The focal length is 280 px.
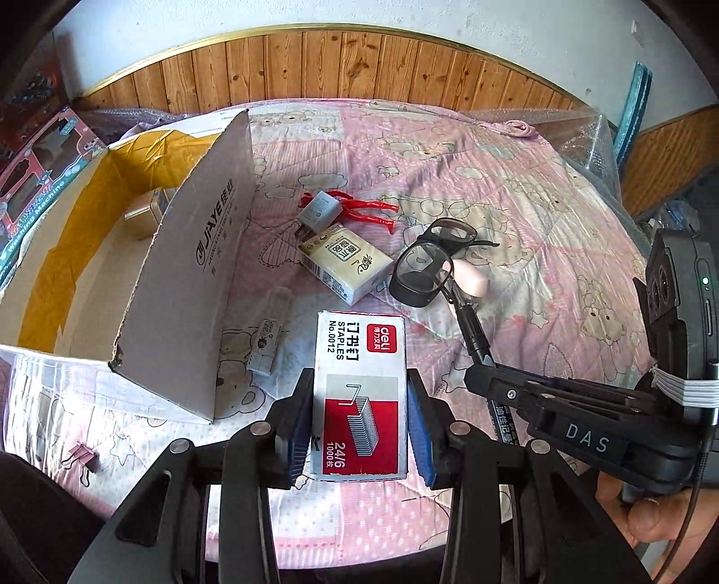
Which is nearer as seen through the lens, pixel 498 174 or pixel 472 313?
pixel 472 313

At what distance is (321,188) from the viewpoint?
34.6 centimetres

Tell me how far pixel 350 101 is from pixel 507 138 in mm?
446

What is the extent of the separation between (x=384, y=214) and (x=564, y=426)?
0.989ft

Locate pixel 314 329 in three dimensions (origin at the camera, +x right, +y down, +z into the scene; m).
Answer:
(-0.038, 0.022, 0.234)

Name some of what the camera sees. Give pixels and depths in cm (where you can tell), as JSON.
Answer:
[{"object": "open cardboard box", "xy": [193, 265], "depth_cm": 16.7}, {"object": "small tan box", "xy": [144, 213], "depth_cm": 24.9}, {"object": "small white tube", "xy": [265, 346], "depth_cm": 21.3}, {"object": "grey charger", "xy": [317, 210], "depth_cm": 28.4}, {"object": "binder clip", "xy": [83, 455]}, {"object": "cream tissue pack", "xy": [346, 265], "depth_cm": 24.2}]

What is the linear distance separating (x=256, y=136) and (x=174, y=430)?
509 mm

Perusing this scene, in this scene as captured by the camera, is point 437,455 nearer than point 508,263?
Yes

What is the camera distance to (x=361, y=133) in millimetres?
465

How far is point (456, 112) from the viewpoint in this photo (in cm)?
60.0

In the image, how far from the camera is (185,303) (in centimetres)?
15.5

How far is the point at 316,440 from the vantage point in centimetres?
9.4

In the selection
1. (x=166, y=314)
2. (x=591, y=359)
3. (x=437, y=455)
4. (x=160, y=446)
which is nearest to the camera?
(x=437, y=455)

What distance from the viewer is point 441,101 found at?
1.900 feet

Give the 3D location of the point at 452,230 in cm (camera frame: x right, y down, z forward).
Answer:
(11.7, -9.2, 32.5)

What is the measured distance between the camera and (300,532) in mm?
141

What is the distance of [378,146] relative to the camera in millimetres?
441

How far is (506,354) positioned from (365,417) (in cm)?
19.4
